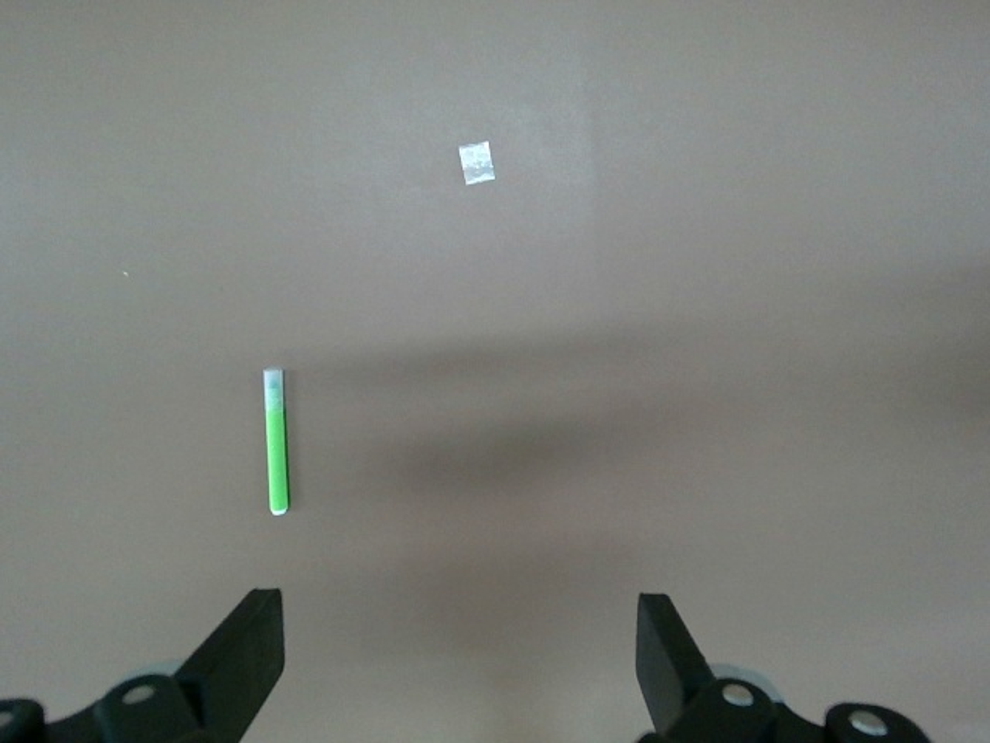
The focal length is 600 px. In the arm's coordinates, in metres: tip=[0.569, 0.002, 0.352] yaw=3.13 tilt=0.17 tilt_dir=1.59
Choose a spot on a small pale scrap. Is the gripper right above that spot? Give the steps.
Small pale scrap: pixel (475, 155)
Where the gripper would land: (485, 345)
Error right in the image ~ -0.004 m
Error up in the image ~ 0.151 m
Image right, in the arm's axes = (cos(yaw), sin(yaw)) = (cos(3.13), sin(3.13)) = (-1.000, 0.012)
Image up, in the arm's axes = (-sin(yaw), cos(yaw)) = (-0.012, -1.000)
Move = error right * image right + error up * image up = -0.004 * (-1.000, 0.012) + 0.151 * (-0.012, -1.000) = (0.002, -0.151) m
New position = tip + move = (0.569, 0.002) + (0.002, -0.151) = (0.571, -0.149) m
Distance to move = sqrt(0.002**2 + (-0.151)**2) = 0.151 m
Lined up (within 0.02 m)? 0.151 >= 0.02, so no
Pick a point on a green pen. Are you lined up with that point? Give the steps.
Green pen: pixel (273, 375)
Where the gripper would land: (485, 345)
Error right in the image ~ -0.181 m
Error up in the image ~ -0.022 m
Image right, in the arm's axes = (cos(yaw), sin(yaw)) = (cos(3.13), sin(3.13)) = (-1.000, 0.012)
Image up, in the arm's axes = (-sin(yaw), cos(yaw)) = (-0.012, -1.000)
Move = error right * image right + error up * image up = -0.181 * (-1.000, 0.012) + (-0.022) * (-0.012, -1.000) = (0.181, 0.020) m
New position = tip + move = (0.569, 0.002) + (0.181, 0.020) = (0.750, 0.022) m
Distance to move = sqrt(0.181**2 + 0.020**2) = 0.182 m
Lined up (within 0.02 m)? 0.182 >= 0.02, so no
